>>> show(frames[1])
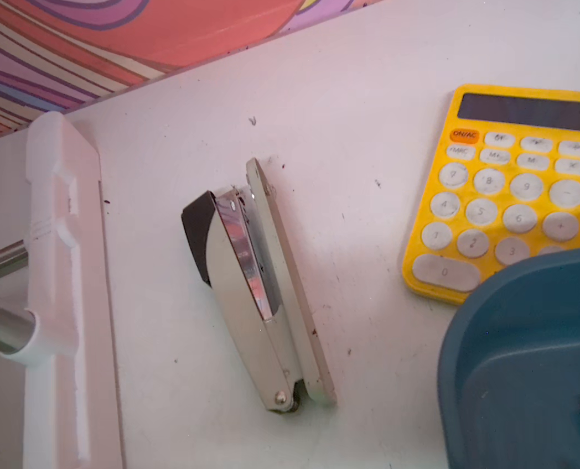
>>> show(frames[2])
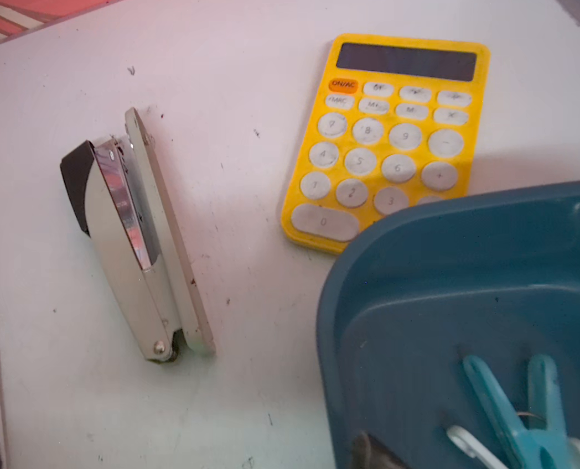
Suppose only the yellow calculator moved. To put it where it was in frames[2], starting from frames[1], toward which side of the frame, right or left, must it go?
left
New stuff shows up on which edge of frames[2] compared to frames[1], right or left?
right
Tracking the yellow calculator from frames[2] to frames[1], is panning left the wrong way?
yes
